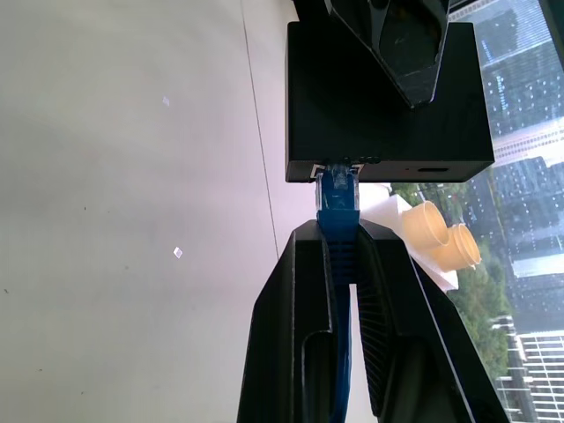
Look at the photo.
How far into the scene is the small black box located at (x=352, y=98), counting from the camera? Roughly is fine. Depth: 9 centimetres.
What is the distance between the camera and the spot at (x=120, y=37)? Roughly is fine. It's 24 centimetres away.
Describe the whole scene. A black gripper reaches in from the bottom with a blue connector and cable between its fingers, right up against a black box, and another black mechanical part is at the top of the view. A pale, mostly bare surface fills the left side. On the right are two orange-yellow cylindrical objects, with greenery and tall buildings beyond.
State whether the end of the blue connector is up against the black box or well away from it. Up against the box
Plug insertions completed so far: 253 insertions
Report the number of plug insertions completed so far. 253 insertions have been completed so far.
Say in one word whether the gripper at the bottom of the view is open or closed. Closed
